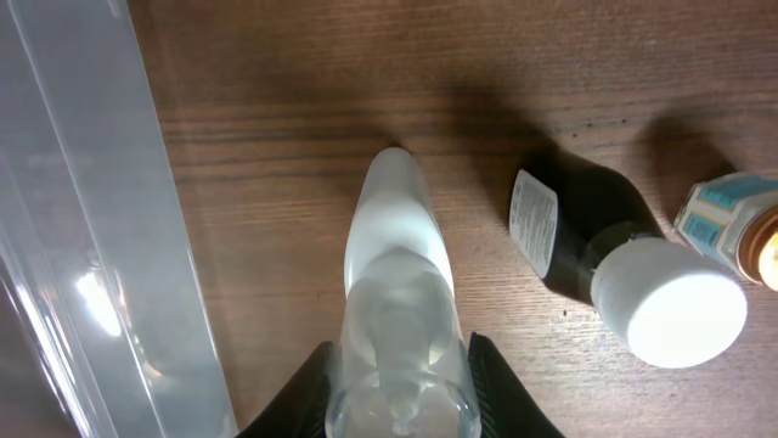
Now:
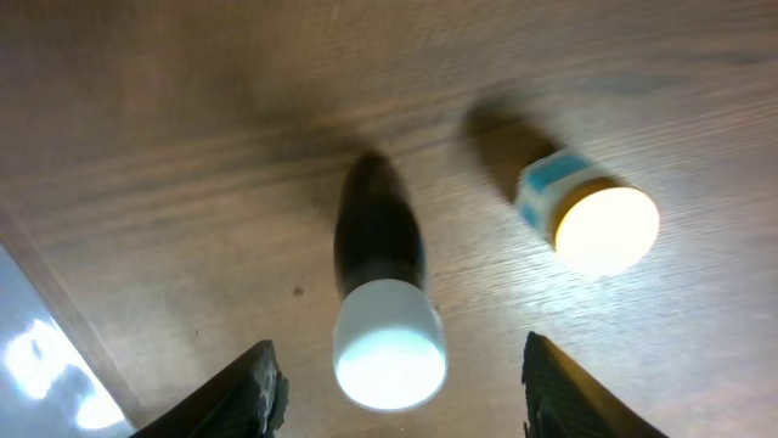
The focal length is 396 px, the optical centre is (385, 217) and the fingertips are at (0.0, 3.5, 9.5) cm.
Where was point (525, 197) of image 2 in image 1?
[696, 212]
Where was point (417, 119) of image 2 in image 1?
[603, 118]
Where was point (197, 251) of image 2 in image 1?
[345, 211]
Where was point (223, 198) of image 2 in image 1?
[396, 161]
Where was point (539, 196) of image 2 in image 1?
[724, 209]
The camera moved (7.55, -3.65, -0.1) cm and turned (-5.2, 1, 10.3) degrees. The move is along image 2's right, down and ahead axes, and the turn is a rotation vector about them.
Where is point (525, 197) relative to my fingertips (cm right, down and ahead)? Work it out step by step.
Match in image 1: (696, 212)
Lens distortion: small
Without the rotation = (696, 212) rotated by (5.2, -1, -10.3) degrees = (679, 121)
Disparity in x = 679 - 525 = 154 px
Pixels from centre = 679 - 385 = 294 px
Depth = (focal length × move right - pixels from centre × move ahead) / disparity = (396 × 7.55 - 294 × (-0.1)) / 154 = (2989.8 - (-29.4)) / 154 = 3019.2 / 154 = 19.6 cm
Right of the camera = (x - centre x) × depth / focal length = (525 - 385) × 19.6 / 396 = 6.9 cm
Down from the camera = (y - centre y) × depth / focal length = (197 - 217) × 19.6 / 396 = -1.0 cm
From the fingertips = (right, down, depth) - fingertips = (6.9, -1.0, 19.6) - (0.0, 3.5, 9.5) = (6.9, -4.5, 10.1) cm
Between the fingers? no
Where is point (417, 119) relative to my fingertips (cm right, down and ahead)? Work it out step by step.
Match in image 1: (603, 118)
Lens distortion: small
Without the rotation = (603, 118) rotated by (5.2, -1, -10.3) degrees = (576, 42)
Disparity in x = 576 - 417 = 159 px
Pixels from centre = 576 - 385 = 191 px
Depth = (focal length × move right - pixels from centre × move ahead) / disparity = (396 × 7.55 - 191 × (-0.1)) / 159 = (2989.8 - (-19.1)) / 159 = 3008.9 / 159 = 18.9 cm
Right of the camera = (x - centre x) × depth / focal length = (417 - 385) × 18.9 / 396 = 1.5 cm
Down from the camera = (y - centre y) × depth / focal length = (119 - 217) × 18.9 / 396 = -4.7 cm
From the fingertips = (right, down, depth) - fingertips = (1.5, -4.7, 18.9) - (0.0, 3.5, 9.5) = (1.5, -8.2, 9.4) cm
Between the fingers? no
